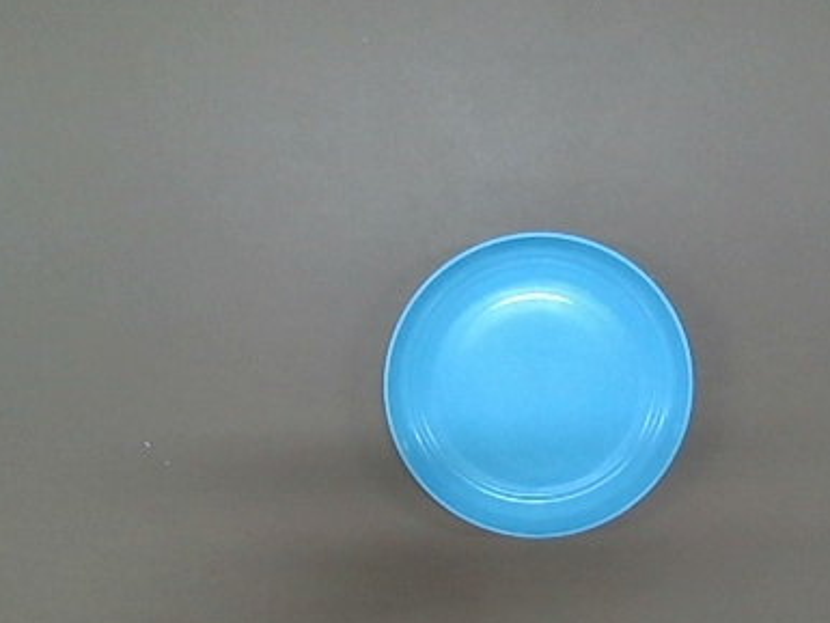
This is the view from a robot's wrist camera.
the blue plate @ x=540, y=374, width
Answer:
19.7 cm.
